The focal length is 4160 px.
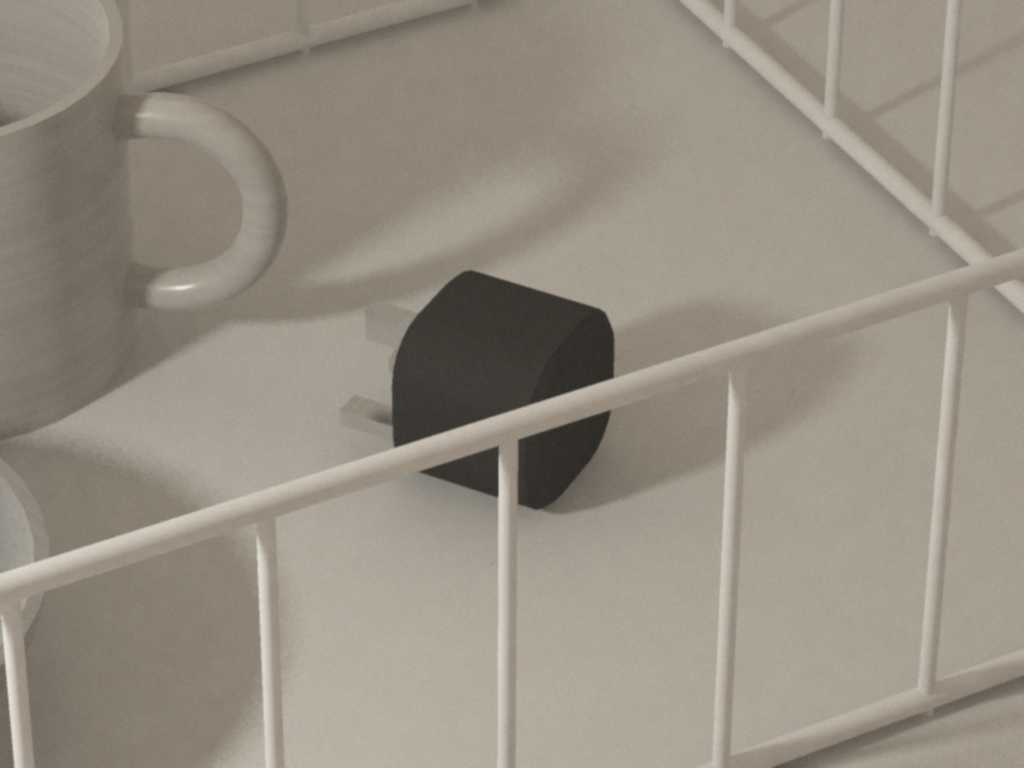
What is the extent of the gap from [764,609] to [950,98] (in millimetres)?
151

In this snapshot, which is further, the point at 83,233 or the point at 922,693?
the point at 83,233

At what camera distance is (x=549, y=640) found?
0.856m

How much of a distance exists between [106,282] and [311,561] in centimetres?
8.3

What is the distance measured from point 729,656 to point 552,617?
0.235 ft

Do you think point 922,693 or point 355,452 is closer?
point 922,693

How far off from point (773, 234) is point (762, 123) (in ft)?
0.158

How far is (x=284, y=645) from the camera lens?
0.854 m

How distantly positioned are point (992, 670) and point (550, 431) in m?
0.107

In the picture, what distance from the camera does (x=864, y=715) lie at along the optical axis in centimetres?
82.8

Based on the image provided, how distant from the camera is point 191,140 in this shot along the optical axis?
0.893m

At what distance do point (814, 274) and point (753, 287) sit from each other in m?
0.015

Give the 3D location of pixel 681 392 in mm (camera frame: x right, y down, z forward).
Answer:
(38, 2, 925)

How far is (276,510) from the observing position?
0.719 metres

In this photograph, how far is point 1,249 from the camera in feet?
2.891

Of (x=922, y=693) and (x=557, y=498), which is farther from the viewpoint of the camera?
(x=557, y=498)

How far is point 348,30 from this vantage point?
104.1cm

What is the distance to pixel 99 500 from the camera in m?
0.893

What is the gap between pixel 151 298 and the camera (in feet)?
3.019

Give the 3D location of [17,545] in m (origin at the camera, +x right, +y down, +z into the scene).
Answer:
(-0.099, 0.032, 0.832)

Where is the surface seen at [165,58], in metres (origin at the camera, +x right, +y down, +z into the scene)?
(-0.086, -0.081, 1.037)
